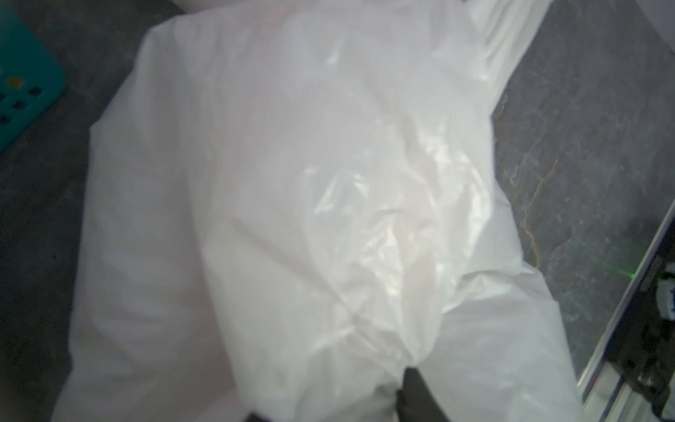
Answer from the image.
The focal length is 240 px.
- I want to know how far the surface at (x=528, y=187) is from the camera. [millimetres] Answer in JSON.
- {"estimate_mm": 223}
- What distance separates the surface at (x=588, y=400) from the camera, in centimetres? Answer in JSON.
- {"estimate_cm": 22.2}
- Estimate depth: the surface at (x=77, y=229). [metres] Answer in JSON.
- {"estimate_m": 0.157}
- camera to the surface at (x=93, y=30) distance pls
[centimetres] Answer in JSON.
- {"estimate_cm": 16.6}
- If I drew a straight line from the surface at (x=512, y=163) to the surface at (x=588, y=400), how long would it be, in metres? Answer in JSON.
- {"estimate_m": 0.222}
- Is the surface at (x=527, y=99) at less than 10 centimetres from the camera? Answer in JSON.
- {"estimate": false}
